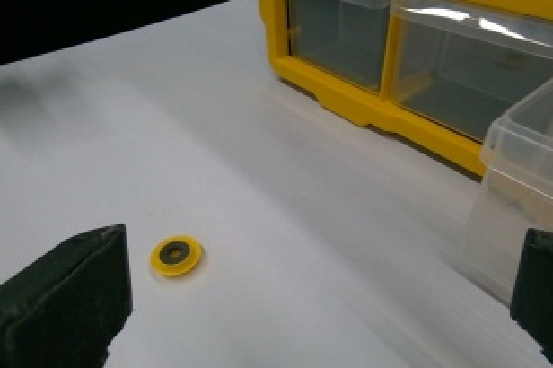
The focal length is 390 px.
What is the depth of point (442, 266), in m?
0.220
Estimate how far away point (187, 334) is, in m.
0.199
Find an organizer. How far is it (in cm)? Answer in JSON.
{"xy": [550, 191], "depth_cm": 13.0}
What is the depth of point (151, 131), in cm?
33.9
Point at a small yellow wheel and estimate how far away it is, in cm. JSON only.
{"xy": [176, 254], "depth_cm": 23.6}
